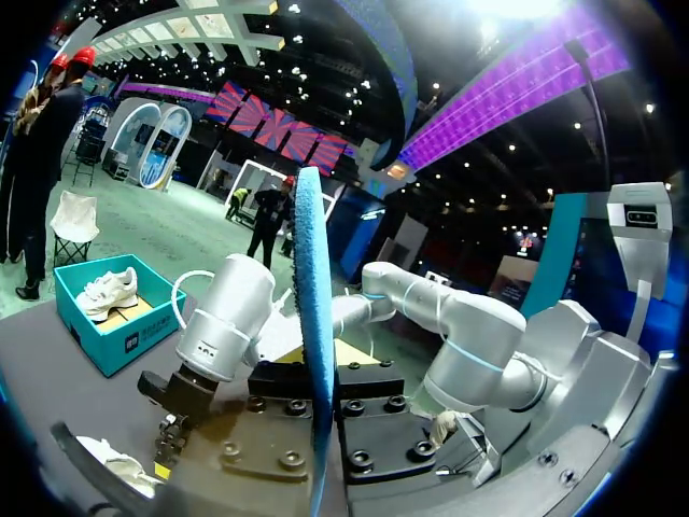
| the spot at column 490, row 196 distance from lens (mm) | 5431 |
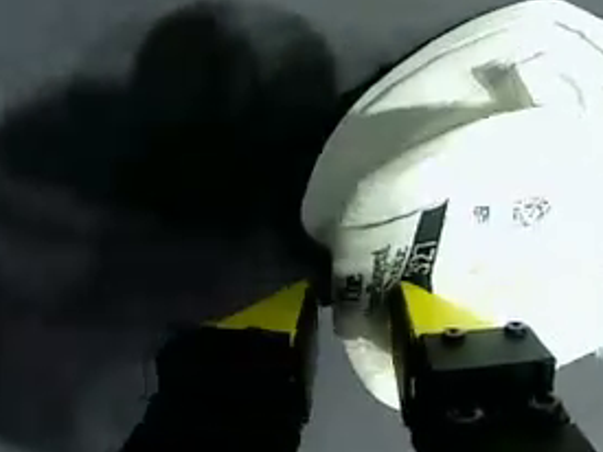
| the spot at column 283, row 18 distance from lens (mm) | 150 |
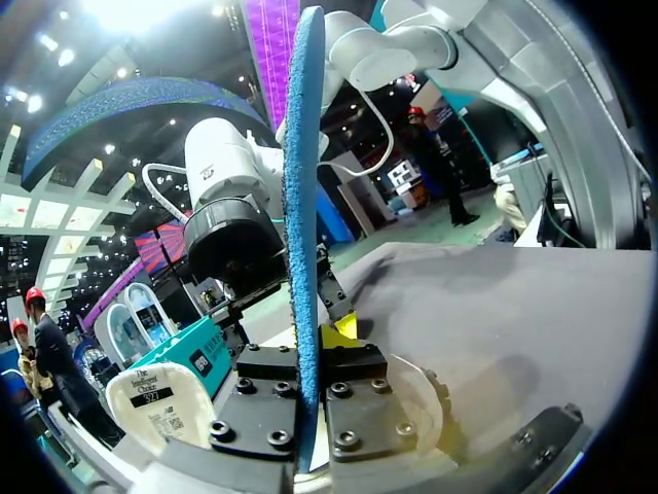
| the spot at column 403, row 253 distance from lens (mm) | 608 |
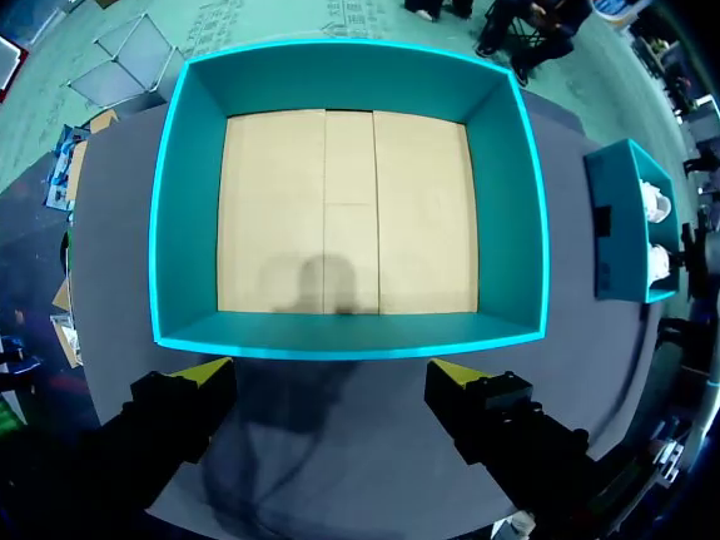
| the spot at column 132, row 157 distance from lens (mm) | 296 |
